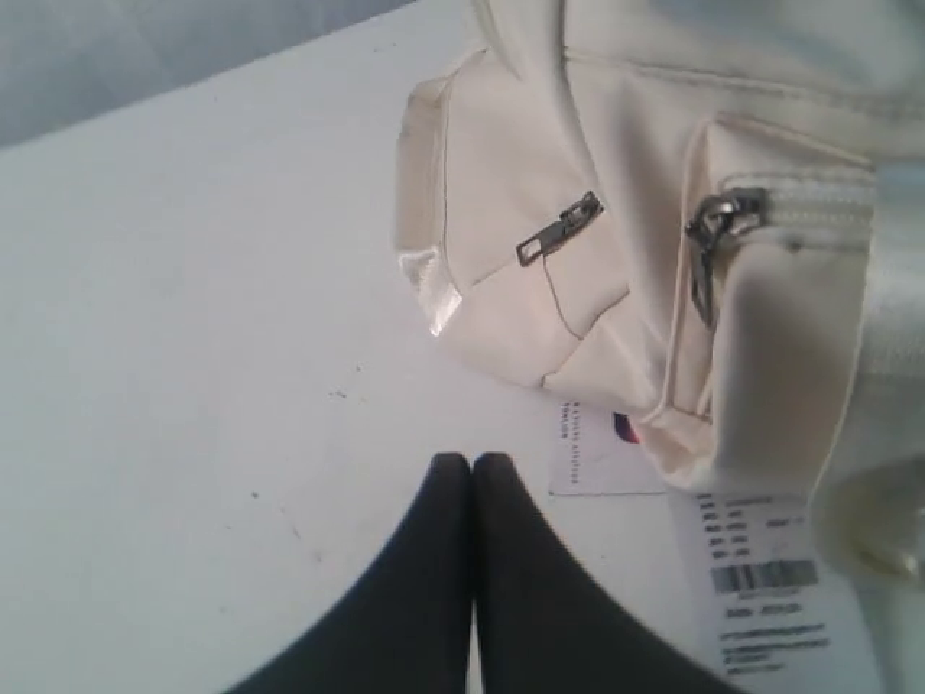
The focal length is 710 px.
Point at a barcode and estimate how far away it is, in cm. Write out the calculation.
Pixel: (775, 574)
Edges: (713, 581), (815, 571)
Span in pixels = √((815 − 713)² + (581 − 571)²) = 102 px
True span ≈ 2.7 cm
Distance = focal length × true span / span in pixels = 710 × 2.7 / 102 = 18.8 cm
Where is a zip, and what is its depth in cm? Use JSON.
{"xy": [573, 220], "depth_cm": 23.7}
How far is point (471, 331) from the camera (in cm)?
27.0
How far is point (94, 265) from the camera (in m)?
0.433
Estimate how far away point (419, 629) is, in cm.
6.9
